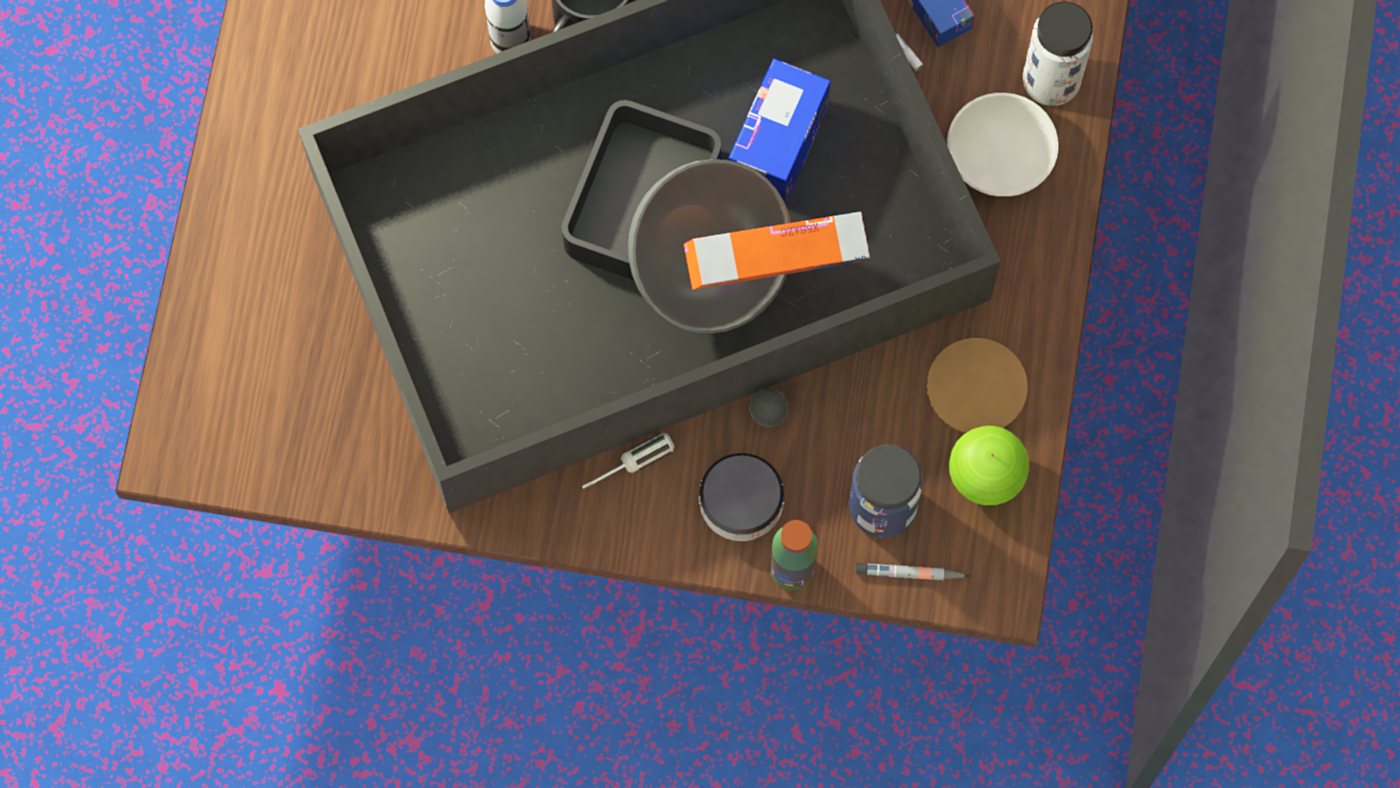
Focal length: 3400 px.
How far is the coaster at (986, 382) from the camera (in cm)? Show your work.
Actual size ≈ 10.3 cm
Opposite edges: (927, 391), (1026, 377)
Size in pixels = √((1026 - 927)² + (391 - 377)²) = 100 px
Depth = focal length × actual size / size in pixels = 3400 × 10.3 / 100 = 350.2 cm
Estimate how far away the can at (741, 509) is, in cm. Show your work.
Actual size ≈ 8.9 cm
Opposite edges: (741, 453), (741, 540)
Size in pixels = 540 - 453 = 87 px
Depth = focal length × actual size / size in pixels = 3400 × 8.9 / 87 = 347.8 cm
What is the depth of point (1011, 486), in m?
3.395
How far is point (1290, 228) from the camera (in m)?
3.256
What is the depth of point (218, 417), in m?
3.477
